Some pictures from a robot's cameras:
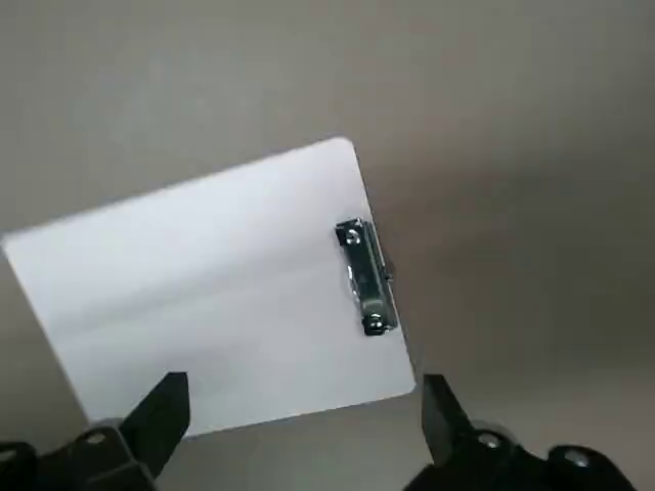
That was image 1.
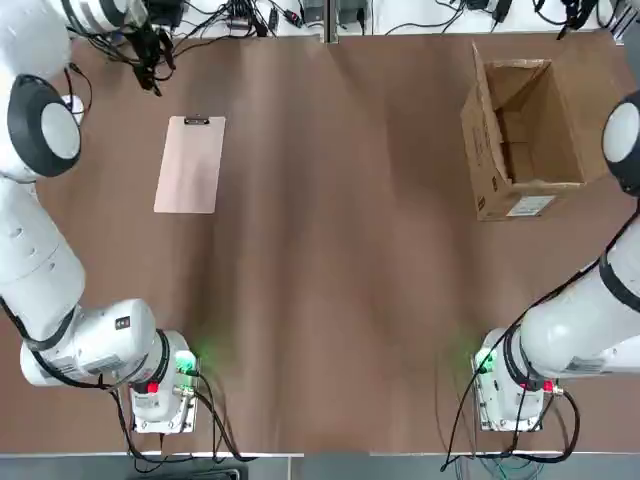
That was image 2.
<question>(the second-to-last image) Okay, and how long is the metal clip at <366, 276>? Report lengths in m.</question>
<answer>Maybe 0.096 m.</answer>
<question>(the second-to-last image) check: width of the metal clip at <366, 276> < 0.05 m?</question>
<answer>Yes</answer>
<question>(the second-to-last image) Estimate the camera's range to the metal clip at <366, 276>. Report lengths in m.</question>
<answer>That's 0.308 m.</answer>
